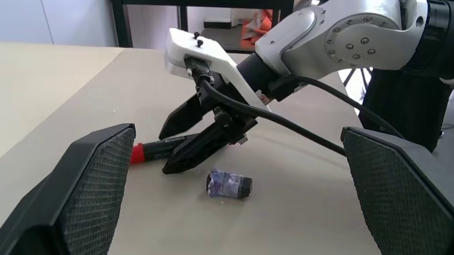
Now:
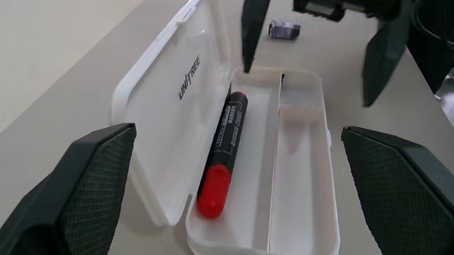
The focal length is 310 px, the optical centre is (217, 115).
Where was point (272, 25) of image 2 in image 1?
[211, 179]
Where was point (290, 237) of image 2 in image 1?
out of view
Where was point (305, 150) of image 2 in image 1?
out of view
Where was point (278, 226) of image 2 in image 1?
out of view
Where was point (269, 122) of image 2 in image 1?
out of view
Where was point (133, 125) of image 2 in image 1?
on the gripper
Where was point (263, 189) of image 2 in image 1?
out of view
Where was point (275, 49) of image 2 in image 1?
[212, 223]
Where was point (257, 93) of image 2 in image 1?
out of view
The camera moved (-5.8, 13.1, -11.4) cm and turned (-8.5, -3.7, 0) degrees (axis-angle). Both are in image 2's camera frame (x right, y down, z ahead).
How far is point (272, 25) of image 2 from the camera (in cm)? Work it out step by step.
Match in image 1: (211, 179)
Lens distortion: small
With the camera's turn undone = (211, 179) rotated by (8.5, 3.7, 0) degrees = (231, 132)
Disparity in y = 132 − 25 = 107 px
Pixels from centre = 132 − 115 = 17 px
Depth = (focal length × move down − pixels from centre × move ahead) ÷ disparity = (310 × 13.1 − 17 × (-11.4)) ÷ 107 = (4061 − (-193.8)) ÷ 107 = 4254.8 ÷ 107 = 39.8 cm
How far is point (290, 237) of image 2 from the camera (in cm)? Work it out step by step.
Match in image 1: out of view, so can't triangulate
Estimated depth ≈ 18.0 cm
